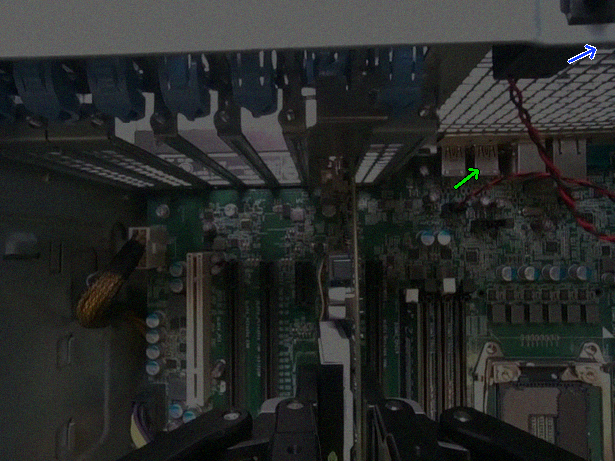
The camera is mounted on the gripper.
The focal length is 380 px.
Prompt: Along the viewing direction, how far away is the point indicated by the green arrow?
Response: Roughly 8.1 in.

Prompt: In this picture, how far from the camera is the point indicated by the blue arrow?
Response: Roughly 4.3 in.

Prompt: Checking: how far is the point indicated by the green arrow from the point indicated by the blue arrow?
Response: Roughly 3.9 in.

